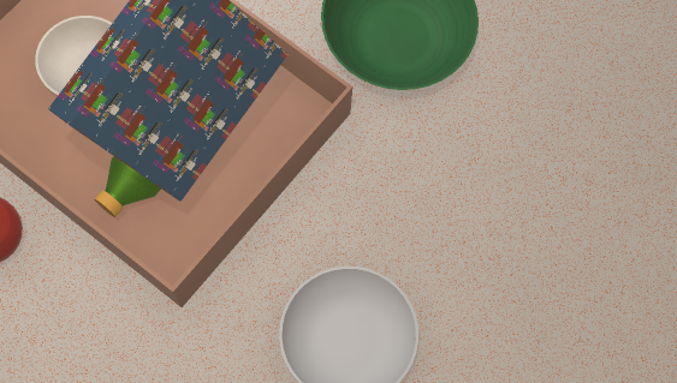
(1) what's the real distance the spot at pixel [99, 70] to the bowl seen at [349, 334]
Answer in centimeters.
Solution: 38.5 centimetres
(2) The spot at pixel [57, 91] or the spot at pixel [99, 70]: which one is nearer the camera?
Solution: the spot at pixel [99, 70]
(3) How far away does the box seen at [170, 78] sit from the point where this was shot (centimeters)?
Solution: 102.4 centimetres
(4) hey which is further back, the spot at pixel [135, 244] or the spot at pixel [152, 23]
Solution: the spot at pixel [135, 244]
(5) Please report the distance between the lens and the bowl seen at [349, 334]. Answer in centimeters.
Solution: 111.6 centimetres
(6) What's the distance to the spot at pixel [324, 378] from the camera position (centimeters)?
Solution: 109.4 centimetres
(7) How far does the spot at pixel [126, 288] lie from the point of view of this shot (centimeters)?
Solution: 113.2 centimetres
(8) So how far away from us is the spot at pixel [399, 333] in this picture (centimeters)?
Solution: 110.8 centimetres
